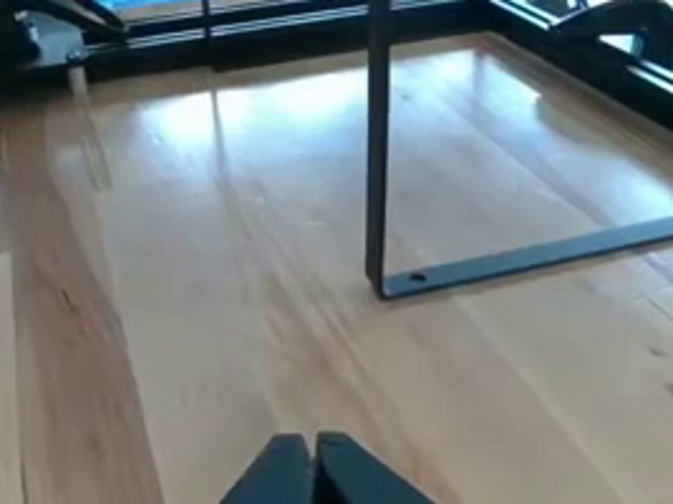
[request] At what distance from the camera does the point at (339, 233) appear in millimeters? A rough figure will do.
[reply] 399
[request] depth from camera for the point at (452, 482)
In millimeters, please. A rough figure will do.
[reply] 261
[request] For this image, determine the depth of the point at (540, 172). In millimeters, please. A rough figure will do.
[reply] 452
